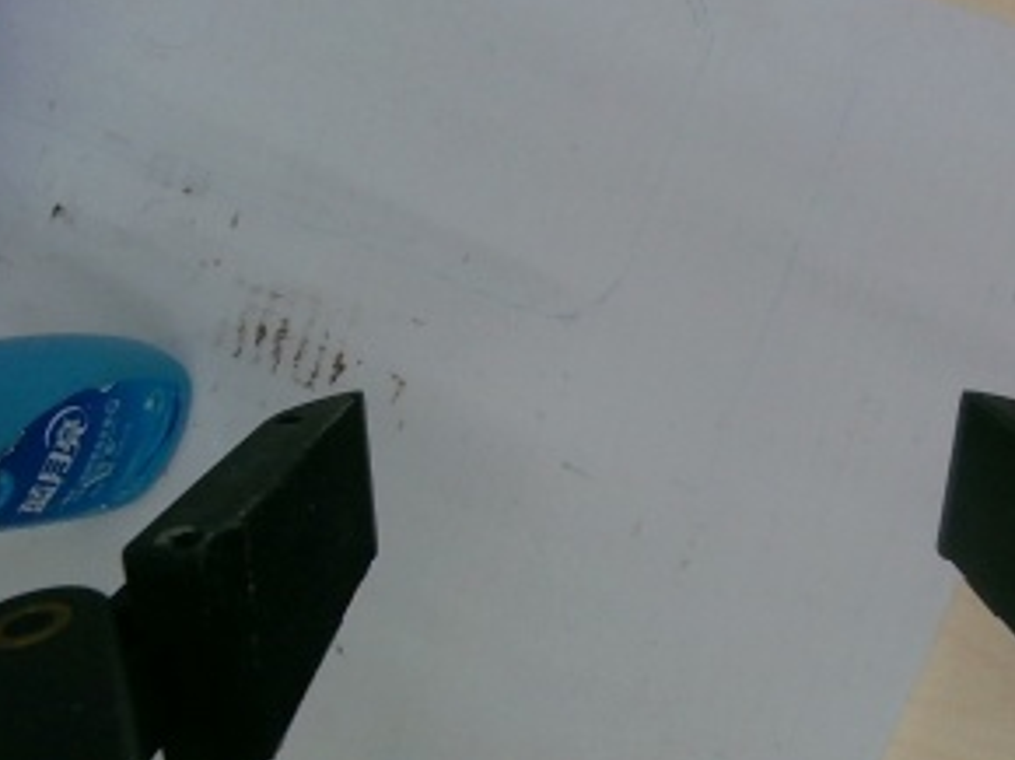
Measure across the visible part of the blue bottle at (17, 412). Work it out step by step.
Real size ≈ 7.6 cm
Endpoints: (17, 341), (17, 523)
Apparent size = 523 - 341 = 182 px
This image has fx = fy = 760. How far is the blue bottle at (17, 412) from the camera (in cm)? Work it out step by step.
Depth = focal length × real size / apparent size = 760 × 7.6 / 182 = 31.7 cm
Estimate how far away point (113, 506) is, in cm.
37.5
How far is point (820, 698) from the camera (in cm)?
35.0
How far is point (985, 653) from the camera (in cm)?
35.1
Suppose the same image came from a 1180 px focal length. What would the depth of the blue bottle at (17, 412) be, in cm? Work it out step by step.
Depth = focal length × real size / apparent size = 1180 × 7.6 / 182 = 49.3 cm
